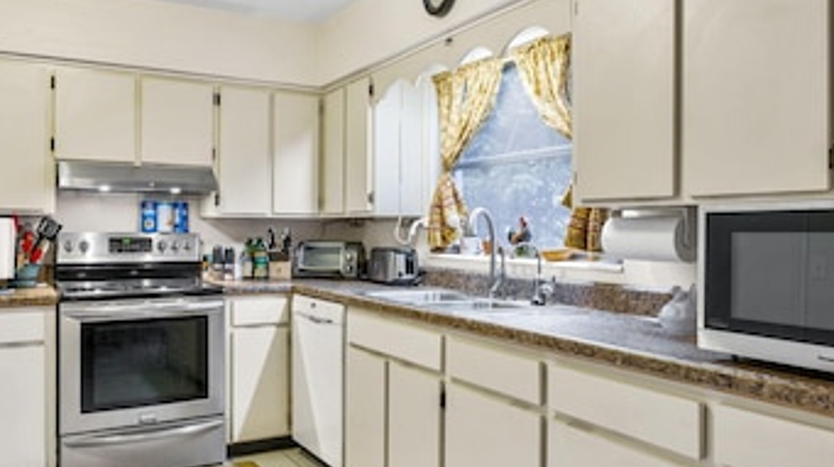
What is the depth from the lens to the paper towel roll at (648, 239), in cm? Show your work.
Edge pixels: (600, 234), (697, 234)
Actual size parallel to the image plane ≈ 30.2 cm
Apparent size = 697 - 600 = 97 px
Focal length ≈ 690 px
Distance from the camera = focal length × actual size / apparent size = 690 × 30.2 / 97 = 214.8 cm
